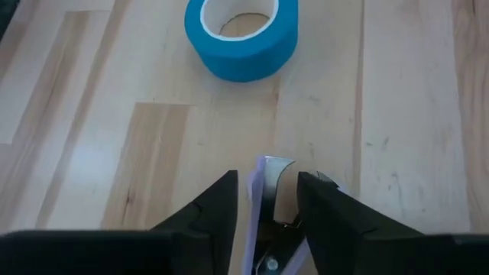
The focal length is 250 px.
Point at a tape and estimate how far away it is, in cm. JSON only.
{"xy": [243, 58], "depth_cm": 12.5}
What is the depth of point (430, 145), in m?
0.116
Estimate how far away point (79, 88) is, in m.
0.172
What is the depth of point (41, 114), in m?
0.172
